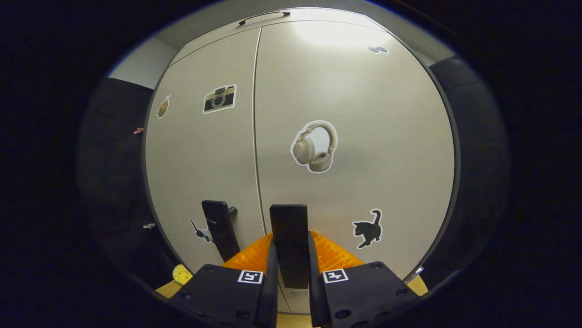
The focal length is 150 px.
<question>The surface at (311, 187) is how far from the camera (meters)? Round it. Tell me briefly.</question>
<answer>Depth: 0.13 m.</answer>
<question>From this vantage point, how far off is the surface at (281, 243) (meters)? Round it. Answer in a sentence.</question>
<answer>The surface at (281, 243) sits about 0.10 m away.</answer>
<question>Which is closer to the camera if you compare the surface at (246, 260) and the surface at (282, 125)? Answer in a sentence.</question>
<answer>It looks like the surface at (246, 260) is nearer.</answer>
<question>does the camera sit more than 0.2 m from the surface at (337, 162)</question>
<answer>no</answer>
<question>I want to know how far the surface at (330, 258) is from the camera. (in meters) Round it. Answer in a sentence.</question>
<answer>The camera is 0.08 m from the surface at (330, 258).</answer>
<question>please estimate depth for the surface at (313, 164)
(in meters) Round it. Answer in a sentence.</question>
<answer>I'd estimate 0.13 m.</answer>
